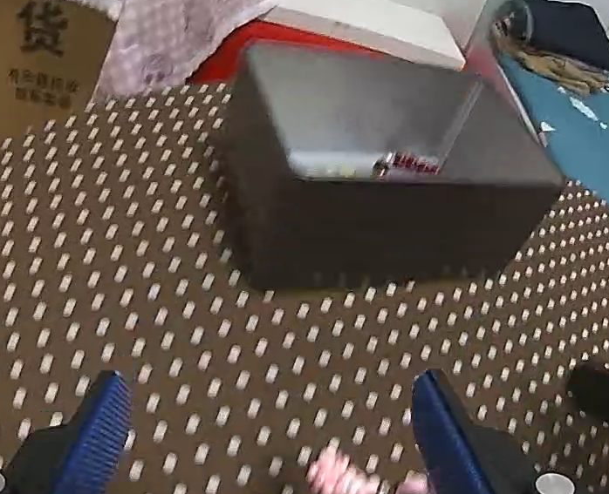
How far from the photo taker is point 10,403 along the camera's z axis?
165mm

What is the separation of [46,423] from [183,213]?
0.120m

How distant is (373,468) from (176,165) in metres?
0.172

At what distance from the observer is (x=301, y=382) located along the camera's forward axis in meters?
0.207

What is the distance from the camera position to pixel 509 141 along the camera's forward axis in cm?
27.2

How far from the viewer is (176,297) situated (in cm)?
21.7

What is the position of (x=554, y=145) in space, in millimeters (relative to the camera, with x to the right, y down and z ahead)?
(540, -216, 1063)

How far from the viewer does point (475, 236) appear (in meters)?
0.241

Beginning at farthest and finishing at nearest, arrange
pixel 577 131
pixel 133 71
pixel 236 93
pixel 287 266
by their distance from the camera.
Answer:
pixel 577 131 > pixel 133 71 > pixel 236 93 > pixel 287 266

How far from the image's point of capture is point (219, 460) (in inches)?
6.94

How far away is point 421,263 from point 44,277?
0.165 meters

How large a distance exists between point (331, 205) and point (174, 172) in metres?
0.106

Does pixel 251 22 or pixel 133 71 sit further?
pixel 251 22

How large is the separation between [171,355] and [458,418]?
0.425 ft

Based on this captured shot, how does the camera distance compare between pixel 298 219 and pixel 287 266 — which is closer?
pixel 298 219

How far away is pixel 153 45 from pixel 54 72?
0.277 m

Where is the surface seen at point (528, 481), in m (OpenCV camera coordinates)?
(0.038, 0.039, 0.079)

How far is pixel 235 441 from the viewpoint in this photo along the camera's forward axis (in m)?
0.183

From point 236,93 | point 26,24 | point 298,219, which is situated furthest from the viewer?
point 26,24

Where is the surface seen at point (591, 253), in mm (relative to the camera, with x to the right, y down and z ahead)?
(193, 4, 327)

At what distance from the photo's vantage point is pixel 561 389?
0.240m

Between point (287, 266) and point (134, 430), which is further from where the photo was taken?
point (287, 266)

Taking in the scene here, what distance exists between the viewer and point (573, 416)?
231mm
